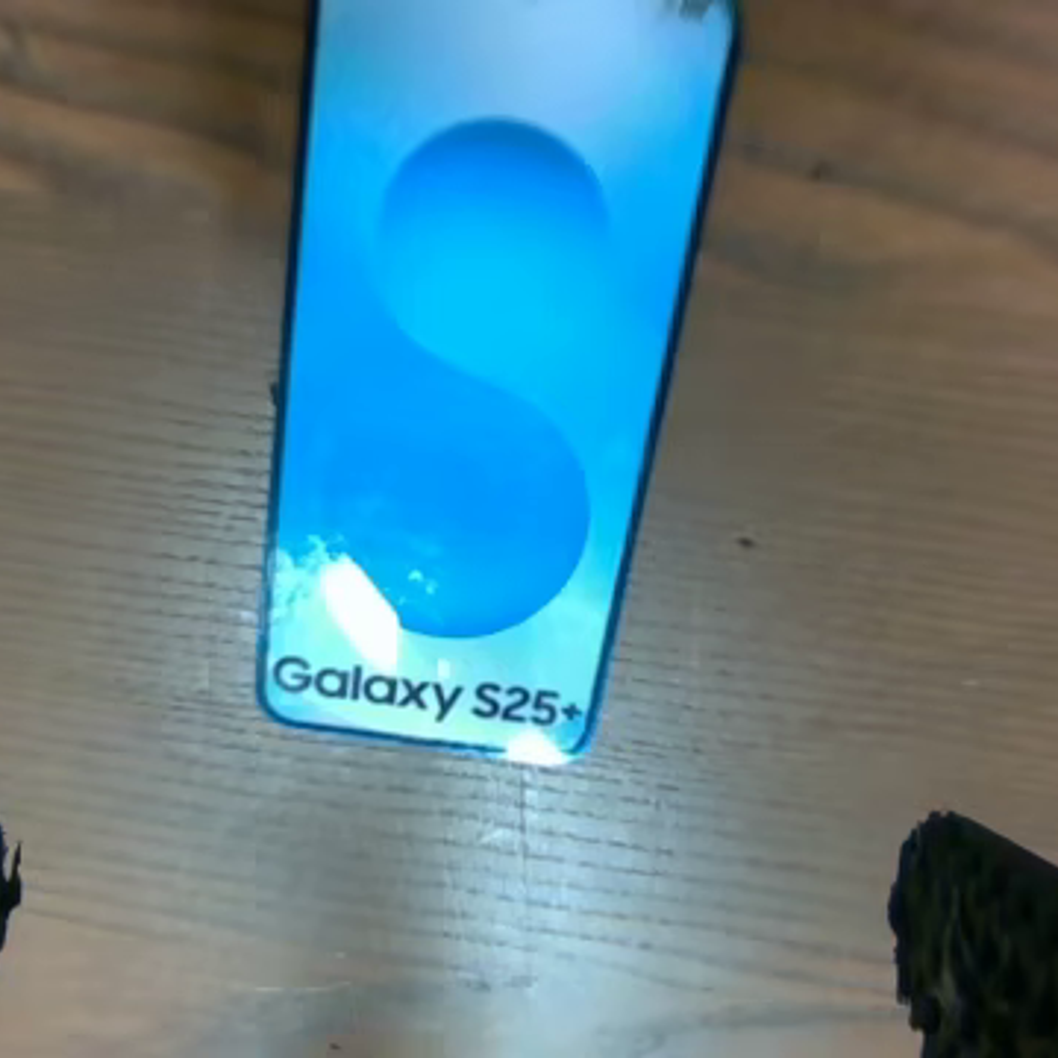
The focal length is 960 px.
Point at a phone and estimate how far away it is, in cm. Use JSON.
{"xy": [512, 119], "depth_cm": 16.8}
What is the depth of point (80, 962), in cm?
24.6
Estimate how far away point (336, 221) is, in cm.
17.5
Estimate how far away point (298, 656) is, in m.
0.207
